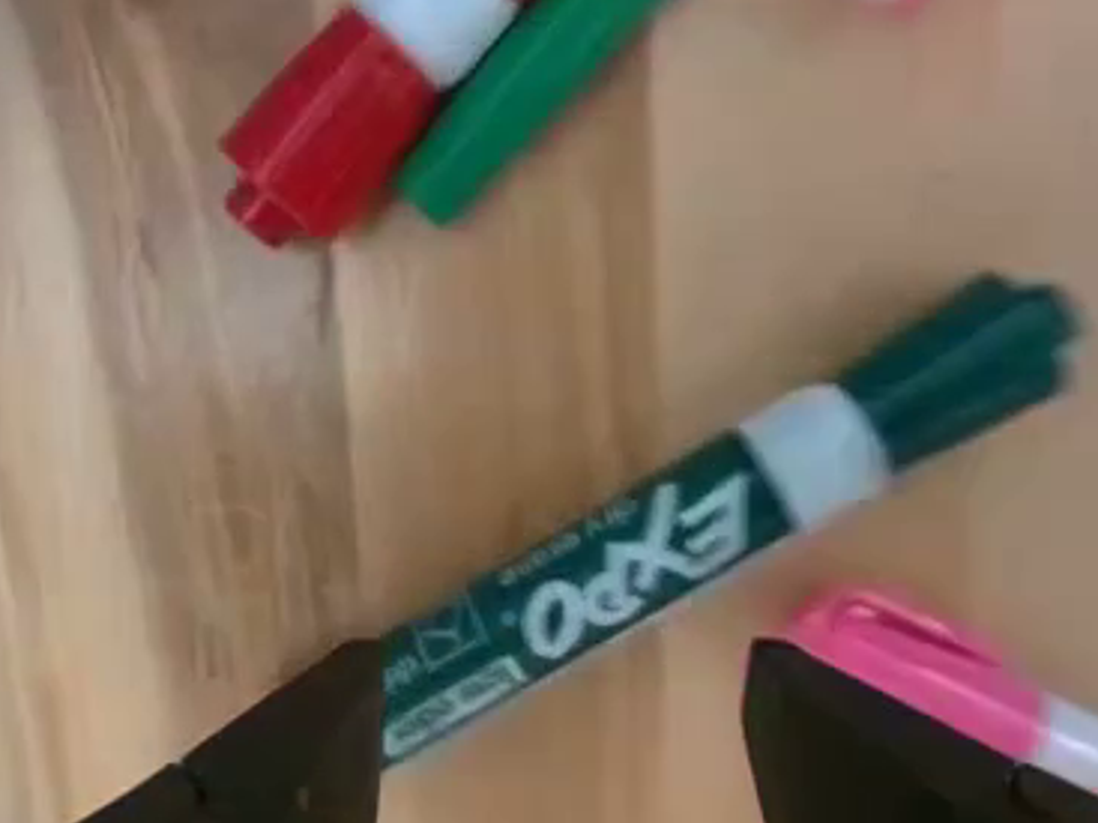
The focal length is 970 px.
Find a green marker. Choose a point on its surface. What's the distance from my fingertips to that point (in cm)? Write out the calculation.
Where the fingertips would meet: at (572, 691), depth: about 11.0 cm
Green marker: at (719, 558), depth: about 12.1 cm
Ahead = object depth - fingertip depth = 12.1 - 11.0 = 1.1 cm
Right of the fingertips: about 2.0 cm
Down from the fingertips: about -1.4 cm
Total distance = sqrt(ahead^2 + right^2 + down^2) = sqrt(1.1^2 + 2.0^2 + (-1.4)^2) = 2.7 cm
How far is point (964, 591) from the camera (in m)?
0.14
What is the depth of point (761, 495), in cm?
12.0
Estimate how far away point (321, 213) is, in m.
0.12
